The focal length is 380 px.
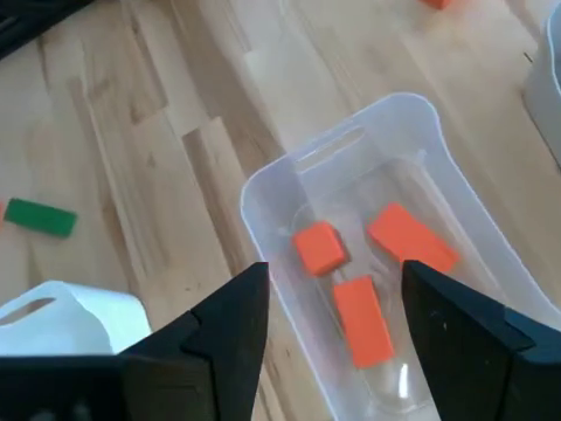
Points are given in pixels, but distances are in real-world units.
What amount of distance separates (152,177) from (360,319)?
9.40 inches

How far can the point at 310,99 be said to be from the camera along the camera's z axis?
34.6 centimetres

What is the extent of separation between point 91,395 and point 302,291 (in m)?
0.280

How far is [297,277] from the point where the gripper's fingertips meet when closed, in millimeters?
210

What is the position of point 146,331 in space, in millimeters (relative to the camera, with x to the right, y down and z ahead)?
(-116, 105, 335)

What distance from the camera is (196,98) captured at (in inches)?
15.07

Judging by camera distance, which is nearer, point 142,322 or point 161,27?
point 142,322

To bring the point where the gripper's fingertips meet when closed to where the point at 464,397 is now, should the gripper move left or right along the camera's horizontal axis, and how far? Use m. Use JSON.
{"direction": "right", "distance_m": 0.018}

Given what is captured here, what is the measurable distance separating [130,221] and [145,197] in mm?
28

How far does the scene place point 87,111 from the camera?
0.421 metres

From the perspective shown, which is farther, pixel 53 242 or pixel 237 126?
pixel 53 242

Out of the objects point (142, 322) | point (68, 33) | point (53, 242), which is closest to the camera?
point (142, 322)

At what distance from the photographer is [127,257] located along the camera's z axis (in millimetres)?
366

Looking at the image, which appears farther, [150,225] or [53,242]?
[53,242]

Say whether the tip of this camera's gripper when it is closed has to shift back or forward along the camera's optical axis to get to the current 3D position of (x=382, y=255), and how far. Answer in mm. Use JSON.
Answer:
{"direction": "forward", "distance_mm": 190}

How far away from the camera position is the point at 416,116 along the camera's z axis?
25.0 centimetres

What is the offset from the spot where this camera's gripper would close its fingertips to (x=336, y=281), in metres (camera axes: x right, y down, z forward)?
(0.028, 0.038, 0.196)

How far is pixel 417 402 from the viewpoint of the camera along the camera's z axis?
269 millimetres

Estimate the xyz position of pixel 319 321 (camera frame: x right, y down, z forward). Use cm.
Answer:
(3.2, 8.9, 30.2)

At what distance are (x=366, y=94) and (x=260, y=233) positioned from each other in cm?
16.3

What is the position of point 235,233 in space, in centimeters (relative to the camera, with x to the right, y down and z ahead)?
(-3.9, 2.0, 34.0)

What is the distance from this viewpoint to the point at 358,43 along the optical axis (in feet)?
1.130

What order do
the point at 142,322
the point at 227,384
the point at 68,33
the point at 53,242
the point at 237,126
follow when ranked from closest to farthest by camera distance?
the point at 227,384, the point at 142,322, the point at 237,126, the point at 53,242, the point at 68,33

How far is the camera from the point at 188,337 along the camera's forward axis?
65 millimetres

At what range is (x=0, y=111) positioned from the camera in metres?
0.461

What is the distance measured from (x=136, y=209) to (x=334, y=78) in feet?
0.741

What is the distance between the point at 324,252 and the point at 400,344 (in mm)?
92
